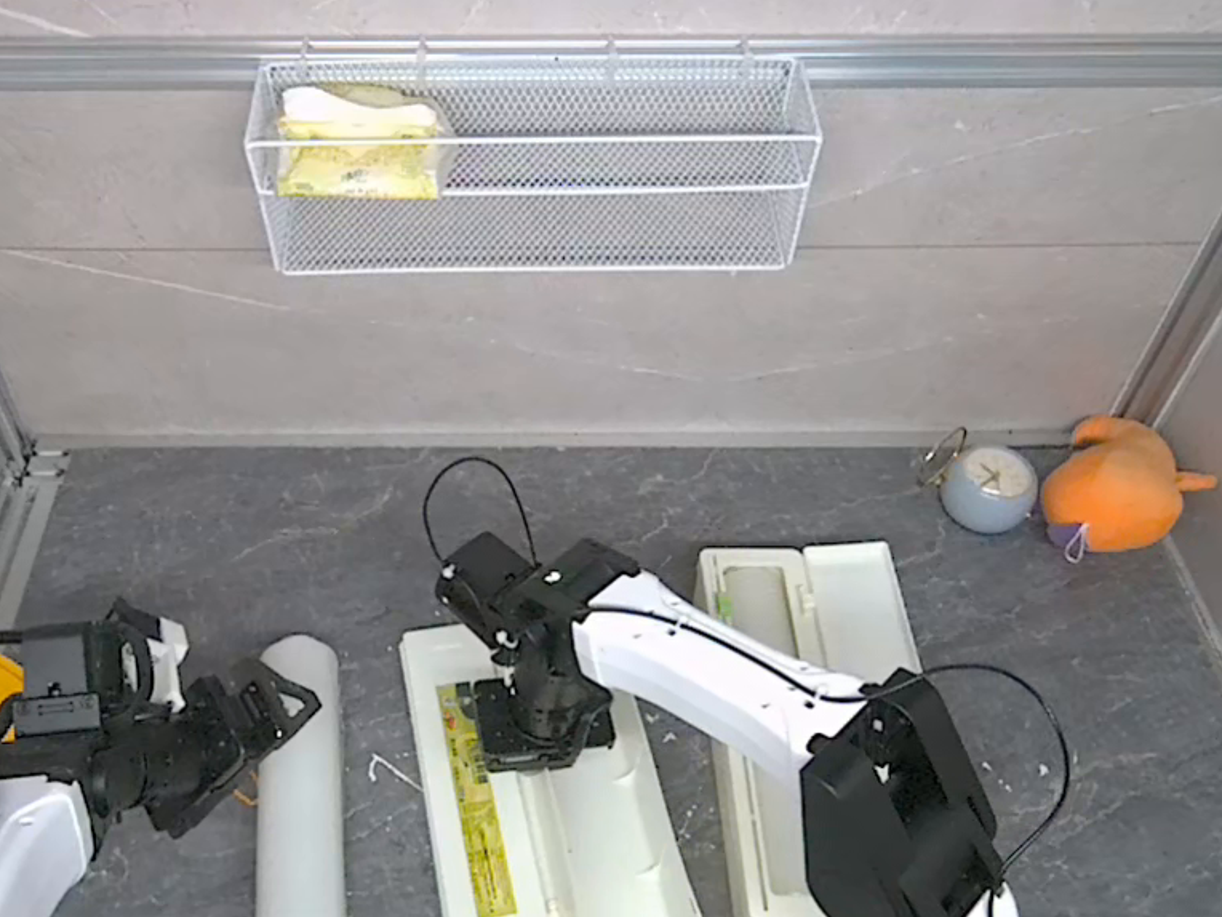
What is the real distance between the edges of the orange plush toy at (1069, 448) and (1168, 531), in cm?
11.5
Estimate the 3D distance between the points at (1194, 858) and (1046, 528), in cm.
32.4
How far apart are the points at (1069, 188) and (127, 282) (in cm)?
86.9
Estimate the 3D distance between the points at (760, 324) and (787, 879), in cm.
55.7
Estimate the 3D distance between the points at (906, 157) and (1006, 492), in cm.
34.0
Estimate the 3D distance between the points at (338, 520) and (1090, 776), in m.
0.721
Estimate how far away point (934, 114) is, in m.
0.988
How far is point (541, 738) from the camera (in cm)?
86.2
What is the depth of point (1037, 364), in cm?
119.0
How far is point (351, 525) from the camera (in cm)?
116.2
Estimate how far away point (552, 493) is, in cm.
118.7
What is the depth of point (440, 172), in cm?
88.9
